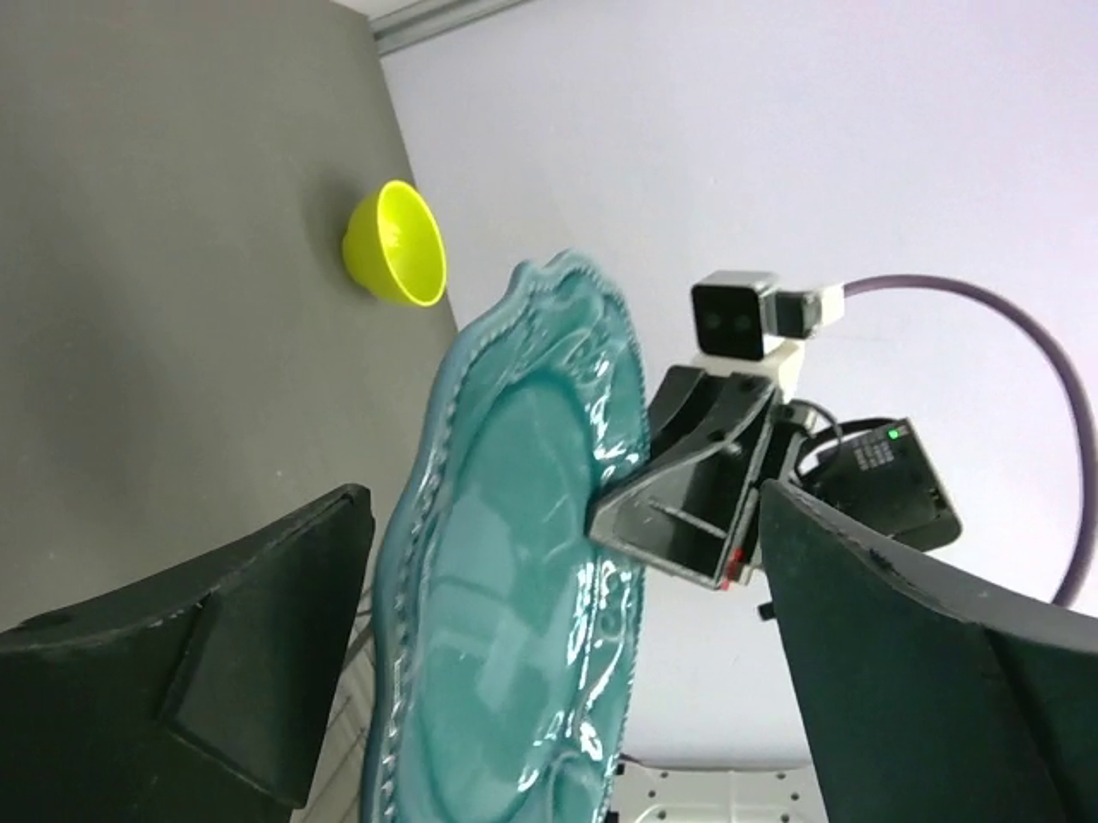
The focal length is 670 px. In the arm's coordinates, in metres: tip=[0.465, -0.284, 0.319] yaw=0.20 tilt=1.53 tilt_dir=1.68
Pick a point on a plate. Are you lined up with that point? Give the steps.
Plate: at (515, 568)
Where the gripper would land if lowered vertically: left of the image
Error right in the image: about 0.055 m
Error up in the image: about 0.009 m
Image right, in the arm's axes = (cos(yaw), sin(yaw)) = (cos(0.20), sin(0.20)) = (0.980, 0.199)
Image up, in the arm's axes = (-sin(yaw), cos(yaw)) = (-0.199, 0.980)
Move = error right * image right + error up * image up = 0.055 * (0.980, 0.199) + 0.009 * (-0.199, 0.980) = (0.052, 0.020) m
Goal = tip + move = (0.465, -0.284) + (0.052, 0.020) = (0.517, -0.264) m
Length of the move = sqrt(0.052^2 + 0.020^2) = 0.056 m
Lined up (within 0.02 m)? 0.056 >= 0.02, so no
